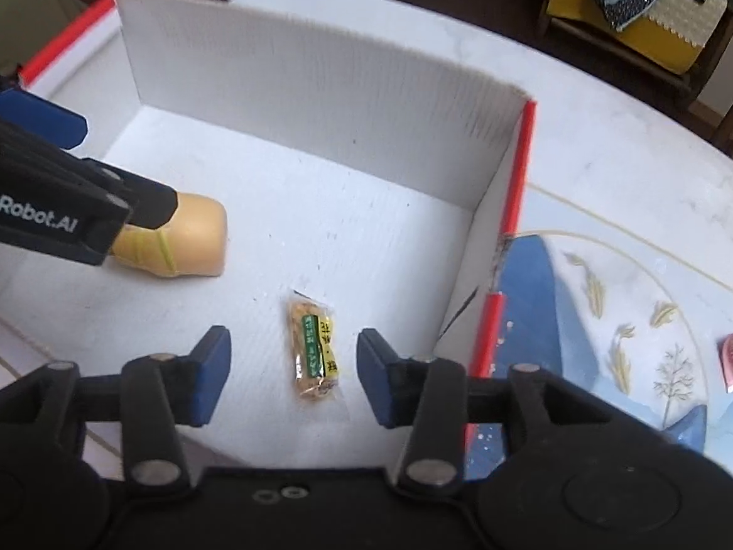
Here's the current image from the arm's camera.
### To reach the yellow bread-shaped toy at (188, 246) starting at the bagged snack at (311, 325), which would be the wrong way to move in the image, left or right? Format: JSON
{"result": "right"}

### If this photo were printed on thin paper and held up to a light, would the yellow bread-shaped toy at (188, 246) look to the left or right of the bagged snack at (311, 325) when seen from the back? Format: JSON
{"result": "right"}

